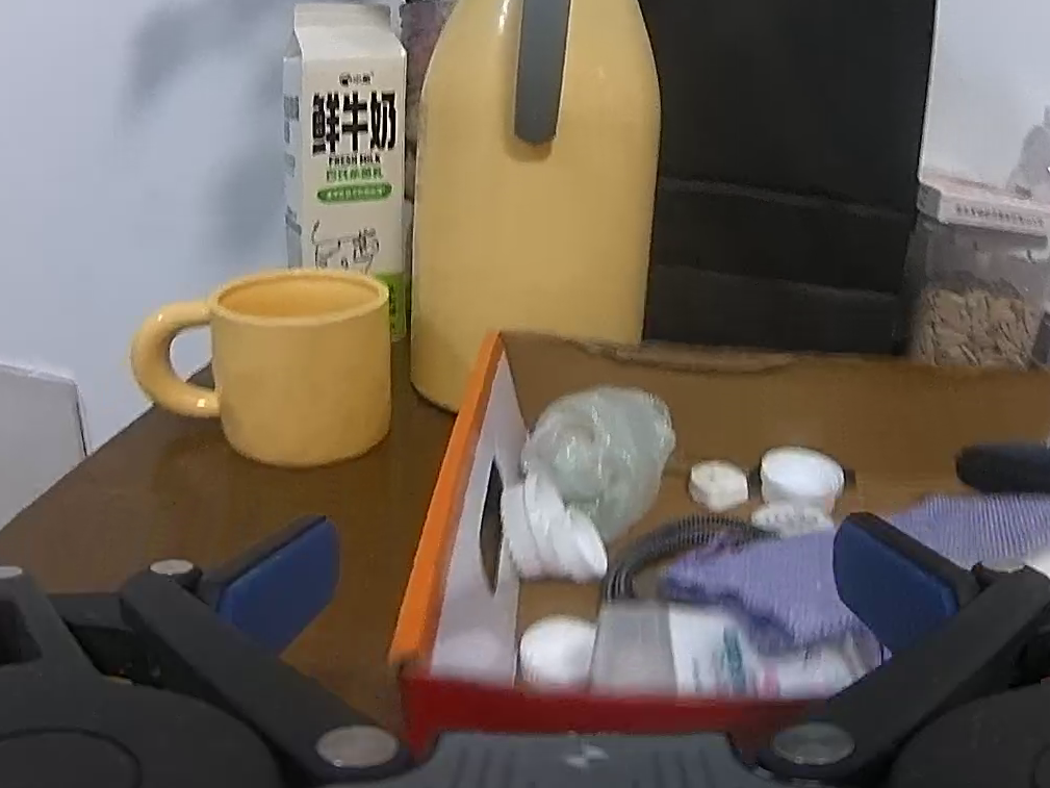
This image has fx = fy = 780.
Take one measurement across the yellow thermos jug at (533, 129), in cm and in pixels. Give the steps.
Physical size: about 13.1 cm
Opposite edges: (419, 122), (659, 137)
Size in pixels = sqrt((659 - 419)^2 + (137 - 122)^2) = 240 px
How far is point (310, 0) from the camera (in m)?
0.614
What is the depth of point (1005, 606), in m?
0.080
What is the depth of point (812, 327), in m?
0.541
